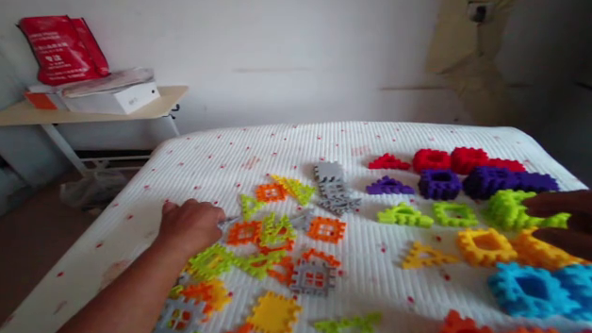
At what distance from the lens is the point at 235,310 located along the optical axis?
1.241 feet

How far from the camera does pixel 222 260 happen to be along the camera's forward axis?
0.425 meters

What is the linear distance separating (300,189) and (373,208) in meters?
0.131

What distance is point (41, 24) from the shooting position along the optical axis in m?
1.043

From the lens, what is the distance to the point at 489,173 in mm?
490

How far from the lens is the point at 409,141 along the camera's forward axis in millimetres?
657

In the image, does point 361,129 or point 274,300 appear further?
point 361,129

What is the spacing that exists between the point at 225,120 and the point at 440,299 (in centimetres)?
136.1

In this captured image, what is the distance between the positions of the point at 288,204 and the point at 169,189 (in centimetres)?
24.3

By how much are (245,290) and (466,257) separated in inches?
11.26

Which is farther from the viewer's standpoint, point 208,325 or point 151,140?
point 151,140

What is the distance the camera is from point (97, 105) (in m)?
1.103

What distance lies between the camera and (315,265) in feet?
1.358

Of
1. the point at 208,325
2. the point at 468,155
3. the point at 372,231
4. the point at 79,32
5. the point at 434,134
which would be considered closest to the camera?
the point at 208,325

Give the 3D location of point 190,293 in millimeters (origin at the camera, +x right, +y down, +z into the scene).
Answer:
(-128, 199, 384)

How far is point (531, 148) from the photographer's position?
615 millimetres

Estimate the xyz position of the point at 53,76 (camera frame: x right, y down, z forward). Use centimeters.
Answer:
(-102.0, -50.5, 114.9)

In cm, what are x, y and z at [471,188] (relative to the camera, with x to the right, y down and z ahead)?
(28.9, 4.3, 51.3)

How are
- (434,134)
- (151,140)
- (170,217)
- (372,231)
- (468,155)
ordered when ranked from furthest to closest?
(151,140) > (434,134) > (468,155) > (372,231) > (170,217)

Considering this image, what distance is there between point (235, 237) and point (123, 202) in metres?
0.247

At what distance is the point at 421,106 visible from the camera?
1.362m

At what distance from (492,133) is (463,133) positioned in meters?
0.059

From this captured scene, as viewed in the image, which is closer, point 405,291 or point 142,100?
point 405,291
